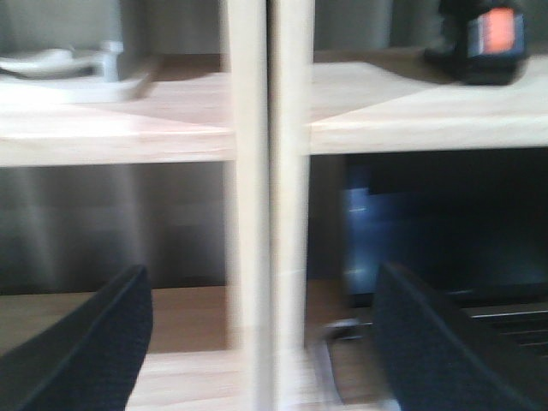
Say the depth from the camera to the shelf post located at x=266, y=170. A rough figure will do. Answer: roughly 26 centimetres
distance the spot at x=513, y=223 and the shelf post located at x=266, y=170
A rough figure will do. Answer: roughly 44 centimetres
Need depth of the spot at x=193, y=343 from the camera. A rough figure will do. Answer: roughly 52 centimetres
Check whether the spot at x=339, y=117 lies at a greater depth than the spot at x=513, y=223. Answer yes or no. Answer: no
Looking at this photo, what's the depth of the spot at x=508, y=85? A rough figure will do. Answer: roughly 32 centimetres
